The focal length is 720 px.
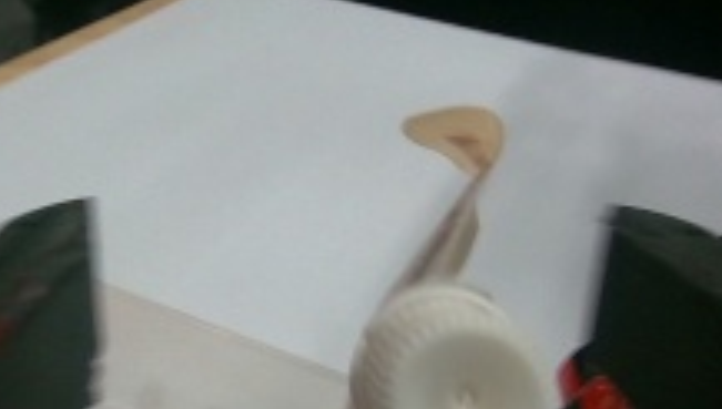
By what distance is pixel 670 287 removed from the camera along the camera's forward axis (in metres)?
0.08

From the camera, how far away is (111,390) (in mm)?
257

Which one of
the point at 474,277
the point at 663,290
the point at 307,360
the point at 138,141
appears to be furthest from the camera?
the point at 138,141

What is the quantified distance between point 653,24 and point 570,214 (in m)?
0.85

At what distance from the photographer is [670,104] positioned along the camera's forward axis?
0.57 m

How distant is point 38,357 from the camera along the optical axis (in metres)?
0.07

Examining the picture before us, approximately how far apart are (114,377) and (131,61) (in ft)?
1.07

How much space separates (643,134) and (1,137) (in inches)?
16.50

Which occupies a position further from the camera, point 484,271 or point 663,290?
point 484,271

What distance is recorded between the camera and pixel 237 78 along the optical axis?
0.52 m

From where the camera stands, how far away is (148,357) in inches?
9.56

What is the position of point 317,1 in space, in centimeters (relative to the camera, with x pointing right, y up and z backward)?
(-4.2, 18.8, -67.6)

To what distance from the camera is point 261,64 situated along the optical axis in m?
0.54

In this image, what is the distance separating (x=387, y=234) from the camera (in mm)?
381

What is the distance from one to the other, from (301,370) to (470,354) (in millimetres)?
184

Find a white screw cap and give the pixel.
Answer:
(450,384)

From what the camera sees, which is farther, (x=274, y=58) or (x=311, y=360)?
(x=274, y=58)

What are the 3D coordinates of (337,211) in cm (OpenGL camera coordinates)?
(-1.4, -0.4, -39.3)
